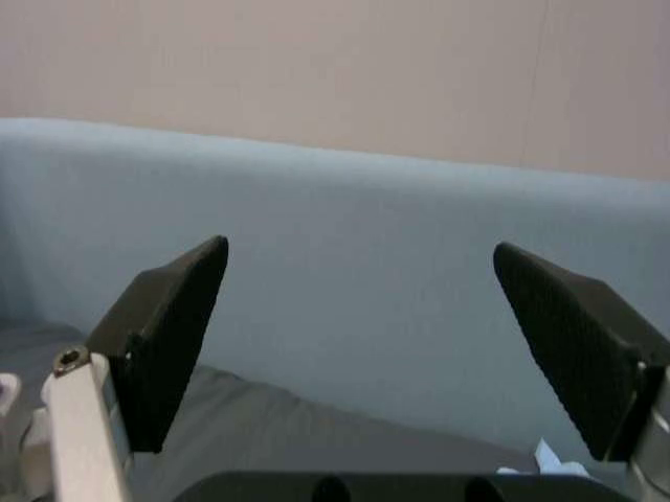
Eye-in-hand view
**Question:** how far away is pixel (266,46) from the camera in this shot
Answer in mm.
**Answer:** 665 mm

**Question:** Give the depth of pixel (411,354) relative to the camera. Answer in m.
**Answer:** 0.655 m

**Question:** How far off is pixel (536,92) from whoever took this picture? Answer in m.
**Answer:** 0.580 m

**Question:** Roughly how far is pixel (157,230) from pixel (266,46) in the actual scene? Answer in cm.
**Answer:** 37.2 cm

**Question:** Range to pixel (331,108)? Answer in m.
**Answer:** 0.662 m

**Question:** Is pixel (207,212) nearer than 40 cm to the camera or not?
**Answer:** Nope

